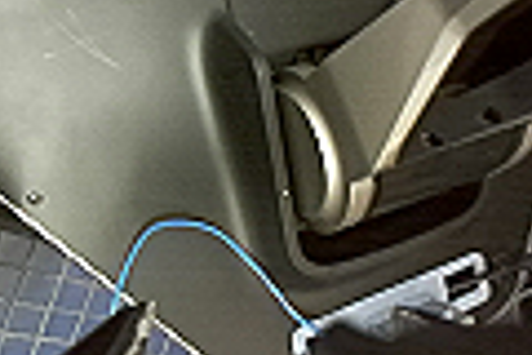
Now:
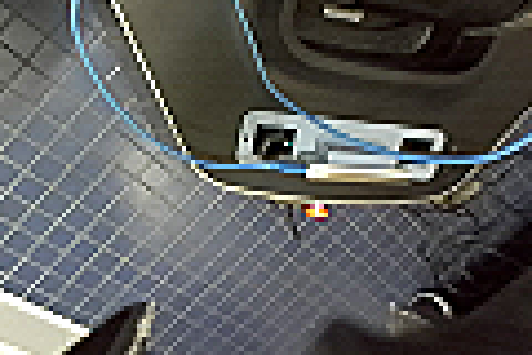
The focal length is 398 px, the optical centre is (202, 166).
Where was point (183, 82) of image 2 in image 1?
[223, 337]
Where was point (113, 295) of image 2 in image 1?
out of view
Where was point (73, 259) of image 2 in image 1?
out of view
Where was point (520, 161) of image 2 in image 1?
out of view
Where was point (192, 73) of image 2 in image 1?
[227, 326]
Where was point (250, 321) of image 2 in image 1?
out of view
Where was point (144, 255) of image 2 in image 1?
out of view
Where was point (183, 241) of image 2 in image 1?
out of view
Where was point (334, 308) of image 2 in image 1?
out of view
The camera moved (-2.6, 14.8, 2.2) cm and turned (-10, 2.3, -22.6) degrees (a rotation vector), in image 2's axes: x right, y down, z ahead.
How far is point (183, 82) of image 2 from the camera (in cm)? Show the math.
Match in image 1: (223, 337)
Lens distortion: small
Corrected for the turn = (223, 337) rotated by (10, -2.3, 22.6) degrees = (156, 254)
Disparity in y = 254 - 82 = 172 px
Pixels from centre = 254 - 166 = 88 px
Depth = (focal length * move down - pixels from centre * move ahead) / disparity = (398 * 14.8 - 88 * 2.2) / 172 = (5890.4 - 193.6) / 172 = 5696.8 / 172 = 33.1 cm
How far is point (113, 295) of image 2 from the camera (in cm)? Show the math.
Match in image 1: out of view, so can't triangulate
Depth: about 81.6 cm
